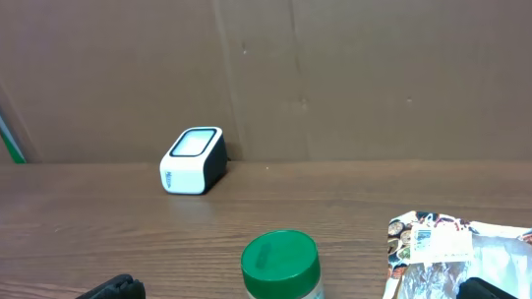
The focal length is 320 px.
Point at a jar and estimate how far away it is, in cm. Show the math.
Position in the image: (280, 255)
Edge pixels: (249, 295), (321, 283)
Size in the image = sqrt((321 - 249)^2 + (295 - 283)^2) = 73 px
Physical size ≈ 6.1 cm
Distance = focal length * physical size / size in the image = 320 * 6.1 / 73 = 26.7 cm
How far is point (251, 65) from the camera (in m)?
0.598
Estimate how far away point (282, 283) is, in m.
0.245
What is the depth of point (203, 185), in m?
0.559
